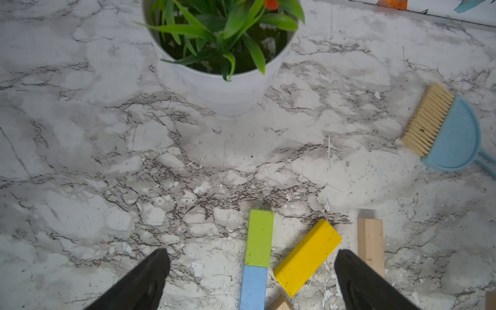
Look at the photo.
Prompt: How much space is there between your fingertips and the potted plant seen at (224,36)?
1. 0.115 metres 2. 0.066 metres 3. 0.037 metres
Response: 1

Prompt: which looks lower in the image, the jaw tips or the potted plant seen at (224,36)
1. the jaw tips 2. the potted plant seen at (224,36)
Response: 1

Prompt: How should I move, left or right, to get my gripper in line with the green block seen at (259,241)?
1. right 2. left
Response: 1

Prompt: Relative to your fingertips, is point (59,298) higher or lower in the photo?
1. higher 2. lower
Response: 2

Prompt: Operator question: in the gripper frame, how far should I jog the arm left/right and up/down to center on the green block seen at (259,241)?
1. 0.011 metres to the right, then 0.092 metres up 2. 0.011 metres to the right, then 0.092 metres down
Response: 2

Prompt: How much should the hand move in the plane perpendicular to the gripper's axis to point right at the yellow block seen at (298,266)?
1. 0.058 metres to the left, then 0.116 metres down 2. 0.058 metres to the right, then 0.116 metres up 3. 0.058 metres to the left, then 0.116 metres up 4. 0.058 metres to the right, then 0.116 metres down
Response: 4

